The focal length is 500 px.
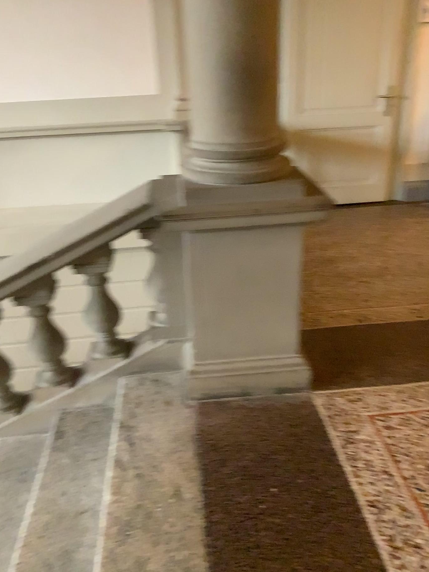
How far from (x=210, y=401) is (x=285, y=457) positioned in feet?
1.53

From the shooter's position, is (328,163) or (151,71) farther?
(328,163)

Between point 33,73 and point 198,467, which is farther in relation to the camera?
point 33,73

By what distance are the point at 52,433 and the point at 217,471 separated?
1018mm

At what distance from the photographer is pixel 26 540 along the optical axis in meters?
1.90

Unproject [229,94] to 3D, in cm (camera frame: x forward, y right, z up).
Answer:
(185, 5, 71)

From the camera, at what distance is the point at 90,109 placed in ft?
14.6

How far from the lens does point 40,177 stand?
4677 millimetres

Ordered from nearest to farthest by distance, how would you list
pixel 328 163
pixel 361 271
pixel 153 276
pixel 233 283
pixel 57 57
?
1. pixel 233 283
2. pixel 153 276
3. pixel 361 271
4. pixel 57 57
5. pixel 328 163

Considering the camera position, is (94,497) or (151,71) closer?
(94,497)

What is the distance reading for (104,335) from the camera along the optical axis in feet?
8.06

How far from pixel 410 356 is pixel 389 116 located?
2.88m

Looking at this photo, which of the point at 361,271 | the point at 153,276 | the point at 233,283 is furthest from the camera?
the point at 361,271

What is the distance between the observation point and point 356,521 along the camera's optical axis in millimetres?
1686

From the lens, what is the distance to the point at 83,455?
2.23 metres

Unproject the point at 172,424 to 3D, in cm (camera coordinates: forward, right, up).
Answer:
(216, -18, -60)

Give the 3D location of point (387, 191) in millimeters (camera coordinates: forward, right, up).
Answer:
(4876, 1678, 920)

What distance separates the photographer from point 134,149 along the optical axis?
4651 millimetres

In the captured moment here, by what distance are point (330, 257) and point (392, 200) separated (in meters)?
1.62

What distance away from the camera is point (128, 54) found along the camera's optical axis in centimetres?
431

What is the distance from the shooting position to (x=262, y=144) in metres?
1.92

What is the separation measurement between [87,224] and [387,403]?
158 cm

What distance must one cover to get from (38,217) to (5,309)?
2.65 meters
